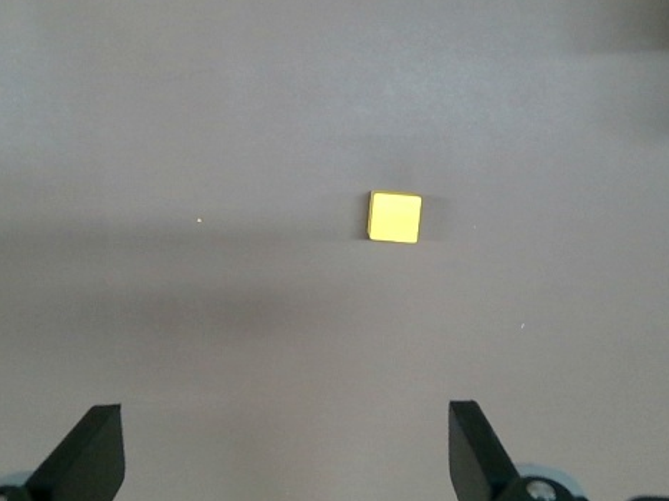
Question: The yellow block: how wide (cm)? A rough figure will do.
Answer: ~5 cm.

